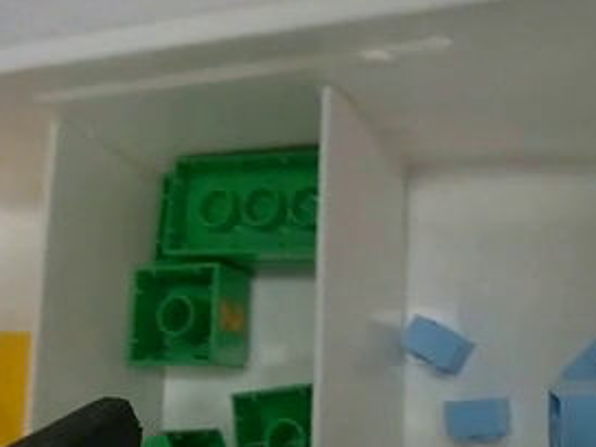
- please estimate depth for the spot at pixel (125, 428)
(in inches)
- 5.8 in.
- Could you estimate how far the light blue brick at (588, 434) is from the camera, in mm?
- 131 mm.
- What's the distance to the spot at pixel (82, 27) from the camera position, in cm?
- 36.4 cm.
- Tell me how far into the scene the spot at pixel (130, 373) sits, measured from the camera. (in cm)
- 28.5 cm.
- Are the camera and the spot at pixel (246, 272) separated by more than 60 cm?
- Nope.
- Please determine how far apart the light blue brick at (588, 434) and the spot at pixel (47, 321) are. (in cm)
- 16.9 cm.
